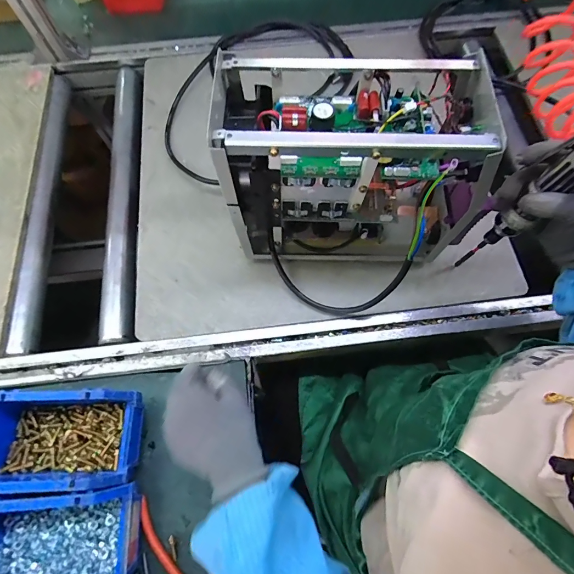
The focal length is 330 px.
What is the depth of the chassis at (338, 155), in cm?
43.5
